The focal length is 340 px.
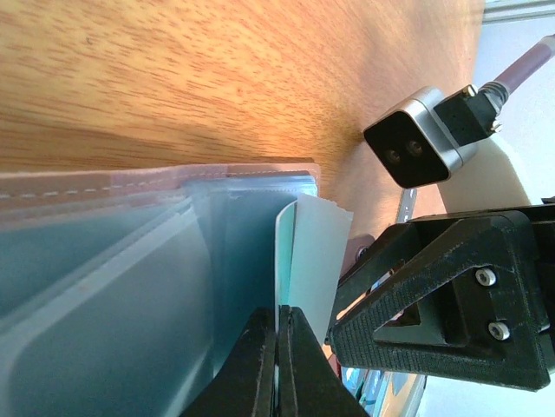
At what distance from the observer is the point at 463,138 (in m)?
0.152

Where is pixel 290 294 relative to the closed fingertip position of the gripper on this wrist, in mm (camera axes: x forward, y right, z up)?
(21, 5, 3)

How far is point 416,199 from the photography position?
349 mm

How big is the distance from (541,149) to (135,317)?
765 mm

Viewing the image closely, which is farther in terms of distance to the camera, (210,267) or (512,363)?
(512,363)

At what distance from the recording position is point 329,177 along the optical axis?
161 millimetres

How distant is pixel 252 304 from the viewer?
4.31 inches

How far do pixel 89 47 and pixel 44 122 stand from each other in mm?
17

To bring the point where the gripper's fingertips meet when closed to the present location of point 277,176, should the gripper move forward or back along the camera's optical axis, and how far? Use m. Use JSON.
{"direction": "forward", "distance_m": 0.021}

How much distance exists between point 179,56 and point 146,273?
5.1 centimetres

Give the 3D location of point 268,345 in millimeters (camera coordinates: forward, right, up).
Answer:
(72, -1, -30)

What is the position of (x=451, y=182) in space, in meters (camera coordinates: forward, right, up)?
(0.176, 0.092, 0.012)

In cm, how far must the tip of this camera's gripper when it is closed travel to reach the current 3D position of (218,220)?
3.4

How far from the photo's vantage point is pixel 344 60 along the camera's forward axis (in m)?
0.156

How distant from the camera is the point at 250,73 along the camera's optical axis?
0.102 metres

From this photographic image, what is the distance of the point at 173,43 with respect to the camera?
0.257ft

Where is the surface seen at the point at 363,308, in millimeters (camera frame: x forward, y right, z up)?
(129, 34, -39)

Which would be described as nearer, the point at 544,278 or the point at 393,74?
the point at 544,278

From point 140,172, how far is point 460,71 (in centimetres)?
54.1

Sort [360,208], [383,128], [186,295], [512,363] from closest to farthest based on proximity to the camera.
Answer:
[186,295], [512,363], [383,128], [360,208]

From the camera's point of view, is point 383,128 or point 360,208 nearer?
point 383,128

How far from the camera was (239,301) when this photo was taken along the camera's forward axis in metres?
0.106

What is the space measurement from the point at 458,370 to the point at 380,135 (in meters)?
0.111

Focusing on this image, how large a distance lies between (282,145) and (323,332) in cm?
6.9

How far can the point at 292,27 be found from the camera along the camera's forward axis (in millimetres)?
117

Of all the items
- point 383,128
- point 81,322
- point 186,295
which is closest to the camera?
point 81,322

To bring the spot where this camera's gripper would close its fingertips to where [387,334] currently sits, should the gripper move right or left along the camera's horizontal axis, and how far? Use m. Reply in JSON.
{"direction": "right", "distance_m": 0.048}
